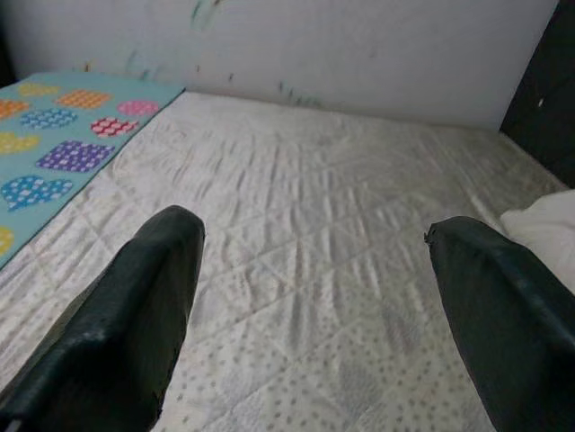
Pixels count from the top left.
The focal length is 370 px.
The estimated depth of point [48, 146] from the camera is 897 millimeters.
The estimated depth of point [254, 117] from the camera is 1215 millimeters.
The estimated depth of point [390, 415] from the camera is 452 millimeters.
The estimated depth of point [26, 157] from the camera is 844 millimeters.
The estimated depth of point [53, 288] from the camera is 550 millimeters.
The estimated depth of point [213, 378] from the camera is 463 millimeters.
